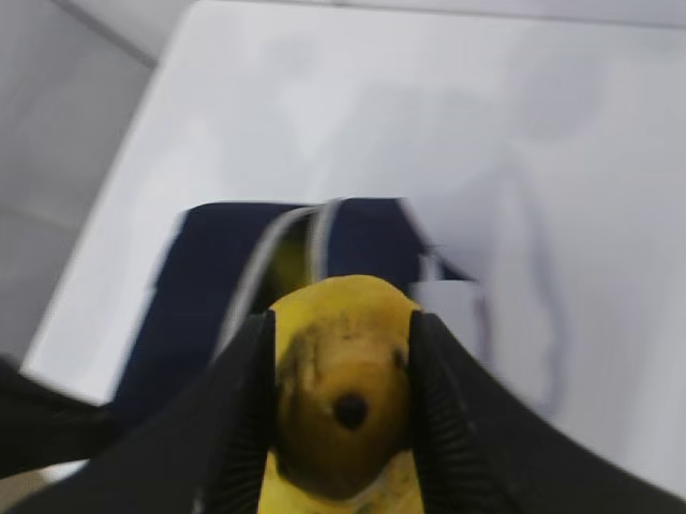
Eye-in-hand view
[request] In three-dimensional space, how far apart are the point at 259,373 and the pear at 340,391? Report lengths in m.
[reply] 0.015 meters
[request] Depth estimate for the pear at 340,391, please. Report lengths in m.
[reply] 0.095 meters
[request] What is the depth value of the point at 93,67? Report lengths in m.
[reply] 0.999 meters
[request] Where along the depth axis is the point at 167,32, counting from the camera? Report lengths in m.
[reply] 0.856 meters
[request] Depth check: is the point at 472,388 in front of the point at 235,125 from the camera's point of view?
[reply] yes
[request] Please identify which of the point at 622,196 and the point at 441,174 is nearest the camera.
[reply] the point at 622,196
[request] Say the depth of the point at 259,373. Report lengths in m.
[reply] 0.094 meters
